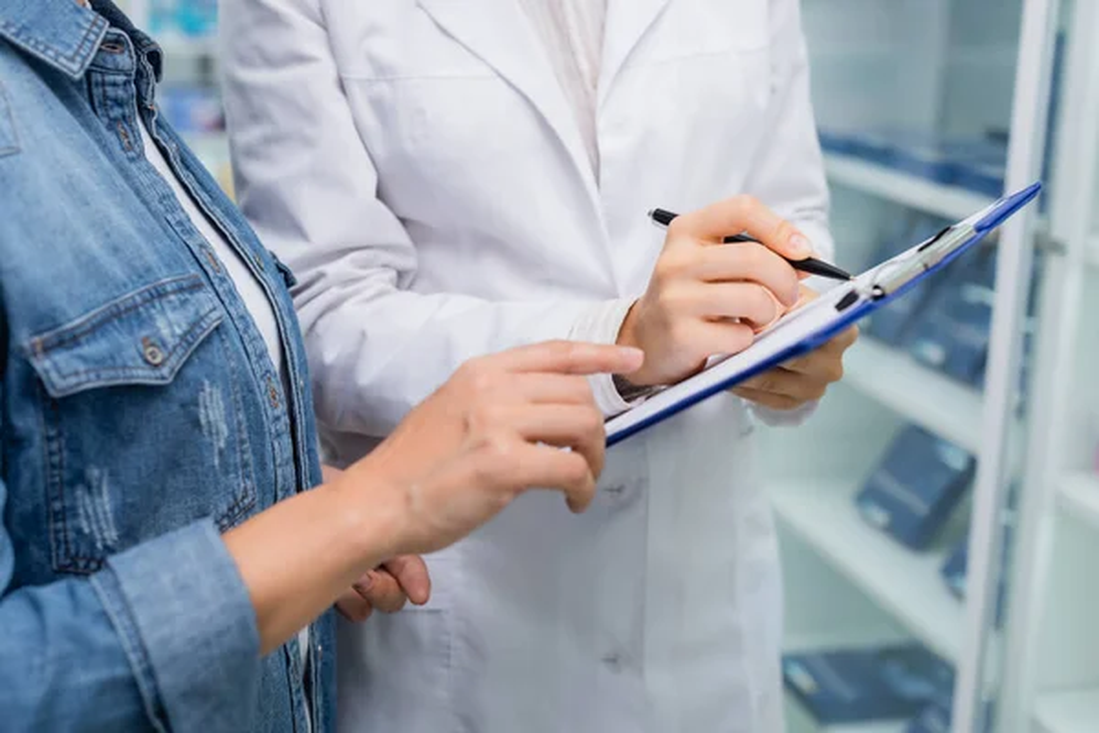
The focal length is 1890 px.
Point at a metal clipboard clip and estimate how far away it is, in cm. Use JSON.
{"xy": [920, 261], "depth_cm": 99.6}
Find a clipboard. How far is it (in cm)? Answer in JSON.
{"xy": [823, 316], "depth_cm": 101.9}
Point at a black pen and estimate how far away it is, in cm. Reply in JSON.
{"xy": [794, 264], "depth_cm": 113.0}
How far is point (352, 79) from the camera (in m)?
1.27
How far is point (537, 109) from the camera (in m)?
1.26
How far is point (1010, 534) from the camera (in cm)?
164.2
